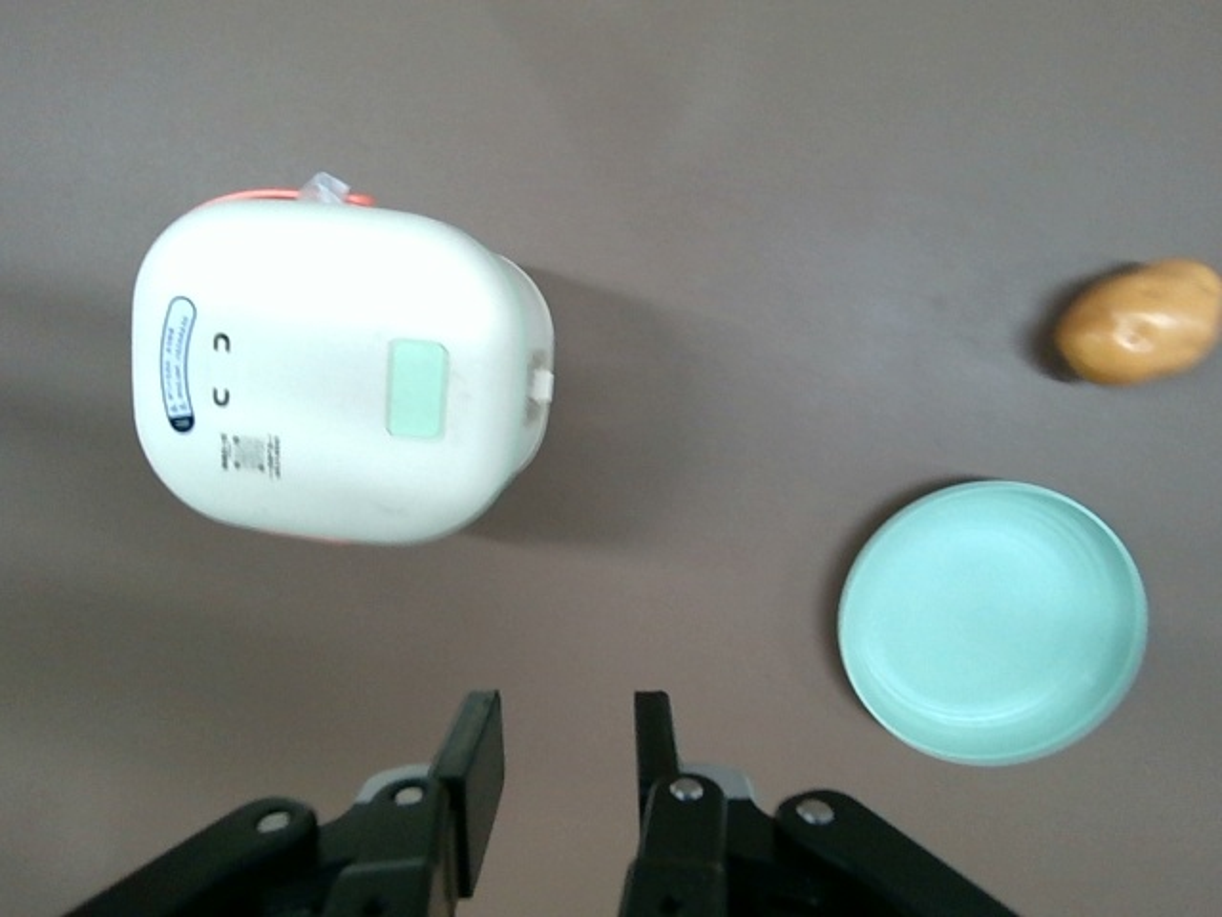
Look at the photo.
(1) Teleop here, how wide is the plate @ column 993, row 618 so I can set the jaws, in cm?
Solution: 20.4
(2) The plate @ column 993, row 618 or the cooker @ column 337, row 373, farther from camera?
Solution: plate
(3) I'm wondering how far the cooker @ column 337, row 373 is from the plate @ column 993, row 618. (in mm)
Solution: 451
